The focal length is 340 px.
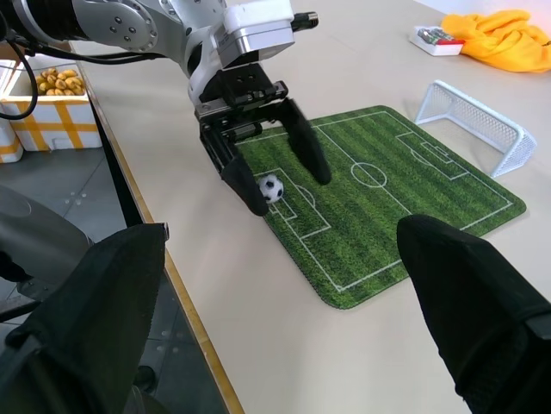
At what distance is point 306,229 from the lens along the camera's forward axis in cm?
26.7

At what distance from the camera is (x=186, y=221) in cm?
26.2

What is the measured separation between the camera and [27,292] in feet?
1.458

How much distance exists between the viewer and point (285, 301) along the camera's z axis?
0.728ft

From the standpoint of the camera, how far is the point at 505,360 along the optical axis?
6.2cm

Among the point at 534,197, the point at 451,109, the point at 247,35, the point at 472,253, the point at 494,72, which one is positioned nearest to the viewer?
the point at 472,253

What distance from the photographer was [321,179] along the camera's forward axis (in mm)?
274

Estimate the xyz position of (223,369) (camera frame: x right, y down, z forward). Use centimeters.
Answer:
(-2.5, 9.2, 18.9)

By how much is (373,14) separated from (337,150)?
539 millimetres

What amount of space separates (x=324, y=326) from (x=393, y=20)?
71.8 cm

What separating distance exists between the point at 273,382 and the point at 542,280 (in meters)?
0.222

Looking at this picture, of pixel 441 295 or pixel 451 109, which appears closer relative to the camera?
pixel 441 295

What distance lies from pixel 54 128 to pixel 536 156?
1580 mm

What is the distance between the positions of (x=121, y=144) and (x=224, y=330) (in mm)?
210

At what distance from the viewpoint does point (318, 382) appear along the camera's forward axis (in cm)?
18.8

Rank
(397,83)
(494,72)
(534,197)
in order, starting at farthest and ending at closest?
1. (494,72)
2. (397,83)
3. (534,197)

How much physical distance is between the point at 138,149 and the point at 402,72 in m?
0.414

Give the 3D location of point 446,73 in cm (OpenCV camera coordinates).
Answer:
(28.3, -20.7, 54.1)

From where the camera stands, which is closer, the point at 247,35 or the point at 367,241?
the point at 247,35

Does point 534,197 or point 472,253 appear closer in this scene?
point 472,253

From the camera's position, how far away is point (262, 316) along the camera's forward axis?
0.700 ft

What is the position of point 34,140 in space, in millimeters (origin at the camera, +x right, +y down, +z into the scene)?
(-980, -264, 1422)

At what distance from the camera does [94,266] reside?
0.070 meters
